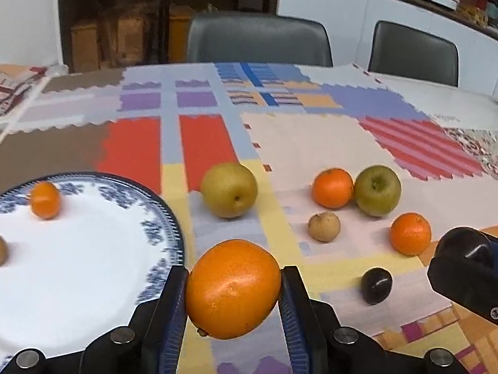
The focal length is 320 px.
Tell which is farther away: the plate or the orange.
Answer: plate
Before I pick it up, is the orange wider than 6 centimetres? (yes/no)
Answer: No.
